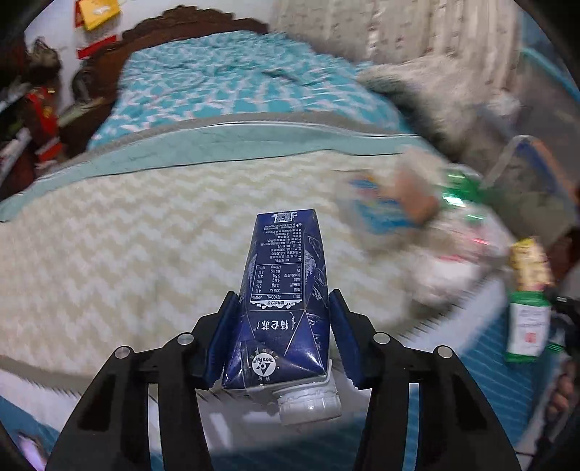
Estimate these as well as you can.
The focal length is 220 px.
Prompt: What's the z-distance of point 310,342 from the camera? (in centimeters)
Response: It's roughly 8.4 centimeters from the lens.

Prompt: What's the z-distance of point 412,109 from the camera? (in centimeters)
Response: It's roughly 52.2 centimeters from the lens.

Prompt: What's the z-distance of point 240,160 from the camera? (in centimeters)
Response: It's roughly 30.6 centimeters from the lens.

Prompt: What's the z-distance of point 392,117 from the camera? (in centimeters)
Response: It's roughly 54.7 centimeters from the lens.

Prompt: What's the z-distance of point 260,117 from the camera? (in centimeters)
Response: It's roughly 36.1 centimeters from the lens.

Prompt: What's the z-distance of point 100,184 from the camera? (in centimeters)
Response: It's roughly 23.6 centimeters from the lens.

